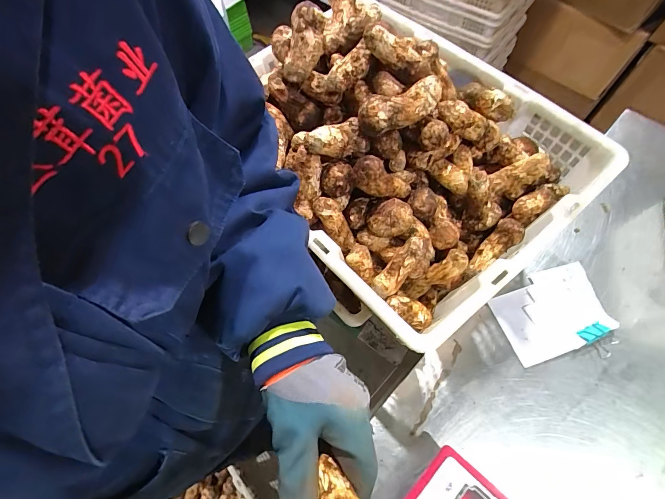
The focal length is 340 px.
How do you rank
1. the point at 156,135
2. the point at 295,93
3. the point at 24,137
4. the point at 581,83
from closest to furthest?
1. the point at 24,137
2. the point at 156,135
3. the point at 295,93
4. the point at 581,83

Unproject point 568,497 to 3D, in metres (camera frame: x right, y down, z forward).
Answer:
(0.294, 0.309, 0.423)

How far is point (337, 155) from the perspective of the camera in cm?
39.5

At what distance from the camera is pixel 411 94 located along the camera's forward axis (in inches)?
14.30

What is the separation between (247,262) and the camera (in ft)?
0.83

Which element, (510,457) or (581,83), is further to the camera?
(581,83)

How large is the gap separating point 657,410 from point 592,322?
126mm

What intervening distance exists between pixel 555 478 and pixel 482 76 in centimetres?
56.5

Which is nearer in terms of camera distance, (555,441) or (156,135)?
(156,135)

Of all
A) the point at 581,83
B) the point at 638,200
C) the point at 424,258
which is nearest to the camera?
the point at 424,258

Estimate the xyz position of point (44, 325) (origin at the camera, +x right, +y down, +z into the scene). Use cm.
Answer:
(-10.5, 2.8, 12.2)

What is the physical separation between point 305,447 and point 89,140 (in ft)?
0.72

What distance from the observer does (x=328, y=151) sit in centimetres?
38.1

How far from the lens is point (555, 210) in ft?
1.23

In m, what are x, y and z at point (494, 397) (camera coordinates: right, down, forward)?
(0.226, 0.207, 0.473)

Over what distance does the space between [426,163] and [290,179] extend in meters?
0.18

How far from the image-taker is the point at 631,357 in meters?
0.49

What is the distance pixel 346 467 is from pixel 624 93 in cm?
179.0

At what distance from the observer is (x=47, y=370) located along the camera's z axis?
0.12 m

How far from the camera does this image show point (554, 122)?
44.1cm

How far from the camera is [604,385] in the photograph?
470 millimetres

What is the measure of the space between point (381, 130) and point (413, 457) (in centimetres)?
41.3

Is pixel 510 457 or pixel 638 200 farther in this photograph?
pixel 638 200
